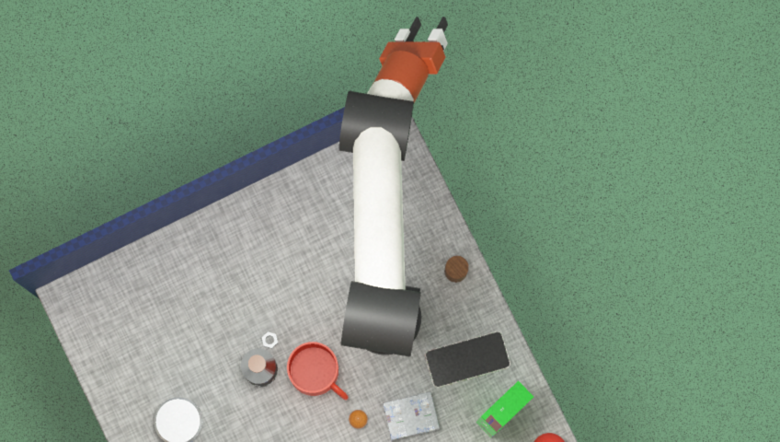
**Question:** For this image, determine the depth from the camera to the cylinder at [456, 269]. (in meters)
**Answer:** 3.83

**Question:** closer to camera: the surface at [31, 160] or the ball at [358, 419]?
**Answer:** ball at [358, 419]

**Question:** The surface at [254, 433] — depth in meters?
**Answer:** 3.84

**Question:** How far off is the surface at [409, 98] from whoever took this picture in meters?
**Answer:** 3.49

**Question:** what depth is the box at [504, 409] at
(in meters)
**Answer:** 3.67

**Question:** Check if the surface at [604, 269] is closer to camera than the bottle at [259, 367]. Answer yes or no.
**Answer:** no

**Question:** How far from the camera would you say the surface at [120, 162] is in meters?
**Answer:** 4.54

